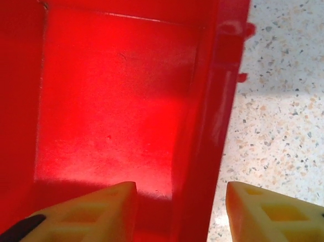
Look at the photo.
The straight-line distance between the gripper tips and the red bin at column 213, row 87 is 2.1 in.
